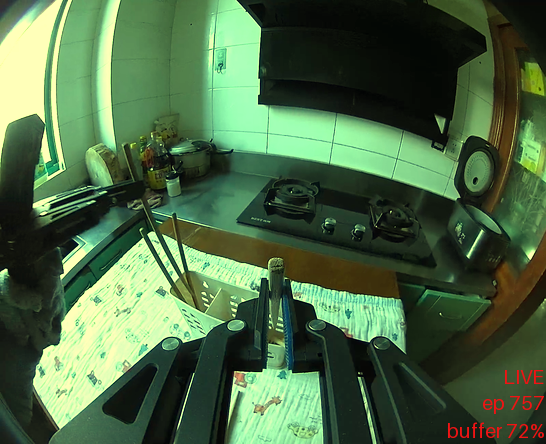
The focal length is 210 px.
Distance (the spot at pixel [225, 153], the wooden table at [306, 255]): 0.70 m
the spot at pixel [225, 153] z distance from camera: 1.00 m
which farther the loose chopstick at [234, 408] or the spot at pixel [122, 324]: the spot at pixel [122, 324]
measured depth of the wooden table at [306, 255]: 0.59 m
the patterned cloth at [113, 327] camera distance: 0.34 m
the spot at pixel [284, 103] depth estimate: 0.81 m
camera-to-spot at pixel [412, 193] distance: 0.87 m
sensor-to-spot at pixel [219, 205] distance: 0.82 m
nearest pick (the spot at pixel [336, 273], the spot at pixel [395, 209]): the spot at pixel [336, 273]
